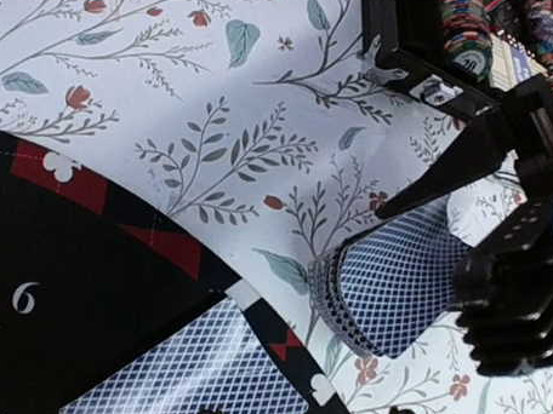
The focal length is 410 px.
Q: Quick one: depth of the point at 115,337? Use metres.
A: 0.147 metres
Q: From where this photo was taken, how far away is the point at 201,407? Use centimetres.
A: 15.3 centimetres
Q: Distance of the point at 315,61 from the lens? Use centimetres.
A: 22.5 centimetres
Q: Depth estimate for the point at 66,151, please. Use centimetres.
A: 15.7 centimetres
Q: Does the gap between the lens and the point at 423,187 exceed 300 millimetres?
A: no
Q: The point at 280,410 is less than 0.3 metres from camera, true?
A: yes
